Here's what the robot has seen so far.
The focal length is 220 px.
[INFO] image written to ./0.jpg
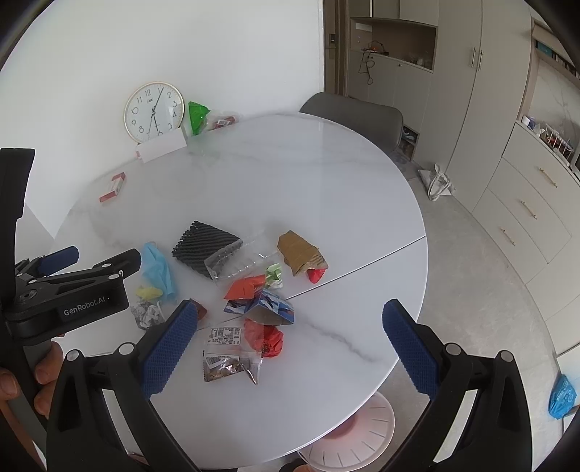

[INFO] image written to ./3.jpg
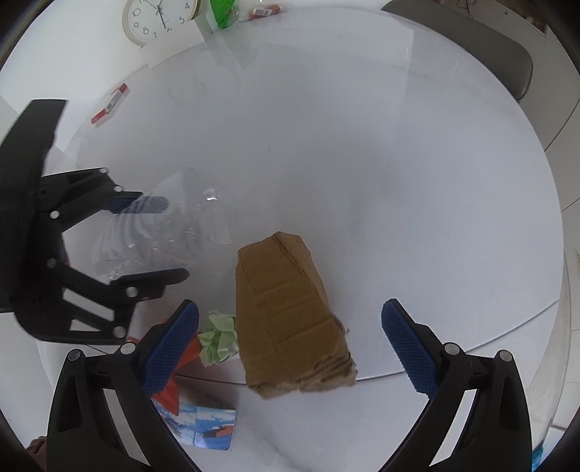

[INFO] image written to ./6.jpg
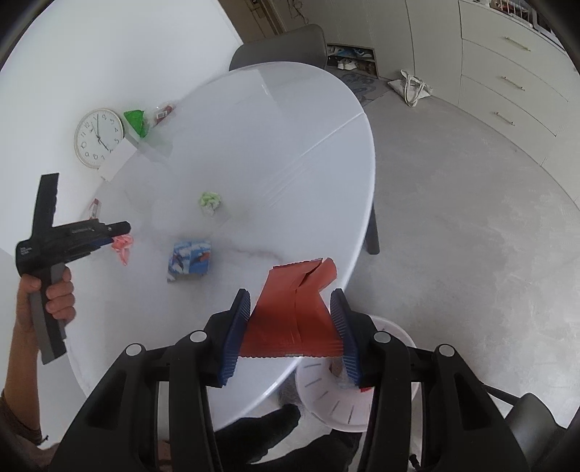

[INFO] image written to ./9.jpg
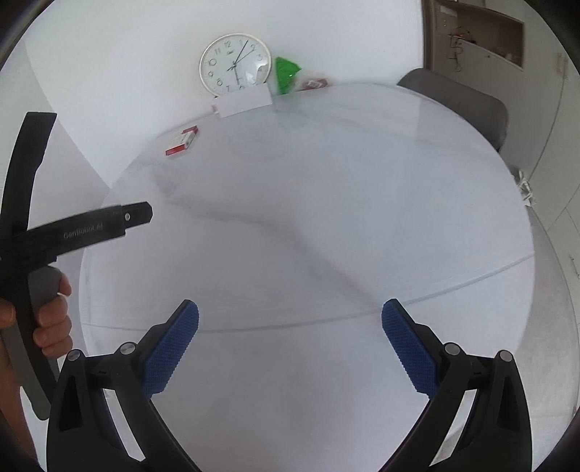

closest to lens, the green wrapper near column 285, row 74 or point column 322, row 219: point column 322, row 219
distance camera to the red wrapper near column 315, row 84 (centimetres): 68.8
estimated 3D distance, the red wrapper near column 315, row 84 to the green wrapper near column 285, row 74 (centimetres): 12.4
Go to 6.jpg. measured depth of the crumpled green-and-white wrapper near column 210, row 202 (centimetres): 36.7
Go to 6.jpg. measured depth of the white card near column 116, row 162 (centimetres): 67.5
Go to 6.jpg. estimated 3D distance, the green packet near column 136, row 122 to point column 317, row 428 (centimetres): 150.9
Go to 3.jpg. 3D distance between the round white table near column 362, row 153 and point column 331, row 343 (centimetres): 16.1
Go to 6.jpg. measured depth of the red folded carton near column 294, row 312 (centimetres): 10.3
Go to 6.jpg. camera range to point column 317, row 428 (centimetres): 71.8
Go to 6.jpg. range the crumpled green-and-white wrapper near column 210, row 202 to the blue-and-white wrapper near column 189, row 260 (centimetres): 12.0
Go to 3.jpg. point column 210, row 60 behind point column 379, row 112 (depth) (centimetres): 12.7
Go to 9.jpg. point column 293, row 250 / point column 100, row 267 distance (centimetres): 49.5
